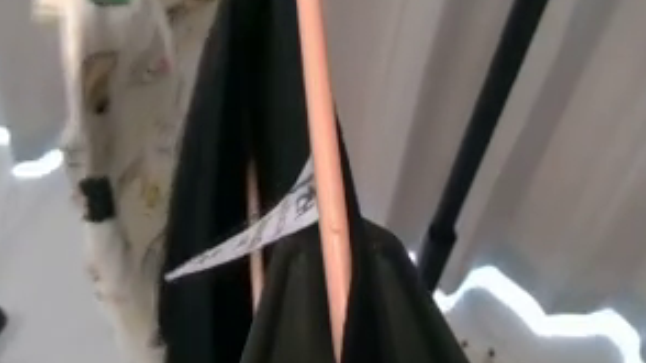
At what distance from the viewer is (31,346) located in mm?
1279

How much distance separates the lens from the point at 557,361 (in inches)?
56.38

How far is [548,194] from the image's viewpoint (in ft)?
4.362

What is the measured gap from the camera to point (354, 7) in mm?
1134

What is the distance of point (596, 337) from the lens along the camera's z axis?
1.476 metres

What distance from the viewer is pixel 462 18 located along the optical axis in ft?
3.606

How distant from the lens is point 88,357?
128.0 cm

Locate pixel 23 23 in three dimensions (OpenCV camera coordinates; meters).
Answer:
(-0.559, -0.294, 1.322)

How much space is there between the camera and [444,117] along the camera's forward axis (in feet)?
3.997

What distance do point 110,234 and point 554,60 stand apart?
0.841m

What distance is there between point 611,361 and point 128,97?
4.242 feet

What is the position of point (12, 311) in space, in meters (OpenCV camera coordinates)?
(-0.601, 0.249, 1.318)

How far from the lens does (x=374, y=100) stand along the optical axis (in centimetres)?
123.1

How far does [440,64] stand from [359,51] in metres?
0.131

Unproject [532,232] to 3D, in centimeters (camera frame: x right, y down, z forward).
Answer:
(40.4, 10.0, 140.6)
